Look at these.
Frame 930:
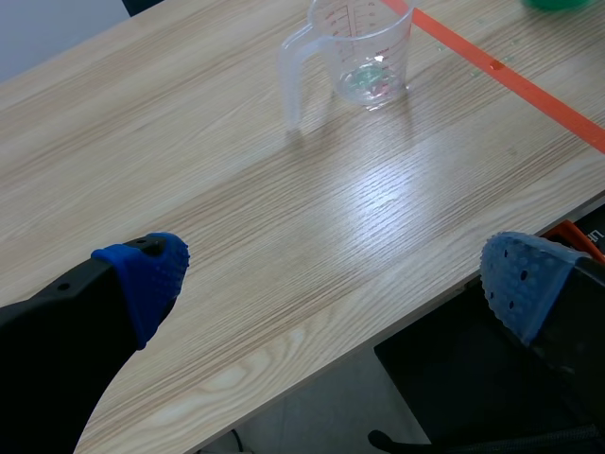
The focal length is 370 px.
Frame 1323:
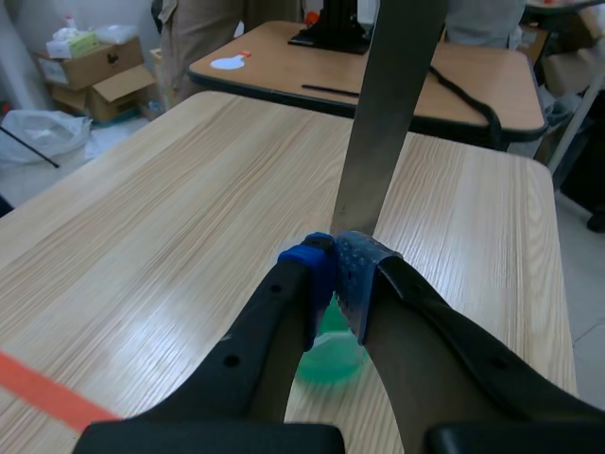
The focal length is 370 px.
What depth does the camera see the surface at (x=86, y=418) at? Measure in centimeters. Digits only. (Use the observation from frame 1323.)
27.1
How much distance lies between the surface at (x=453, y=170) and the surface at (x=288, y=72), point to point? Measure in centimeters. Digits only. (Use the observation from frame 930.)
16.9
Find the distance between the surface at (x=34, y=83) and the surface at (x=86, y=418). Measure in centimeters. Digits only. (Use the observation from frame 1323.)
238.8
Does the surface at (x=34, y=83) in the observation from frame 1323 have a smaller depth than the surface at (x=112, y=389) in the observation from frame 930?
no
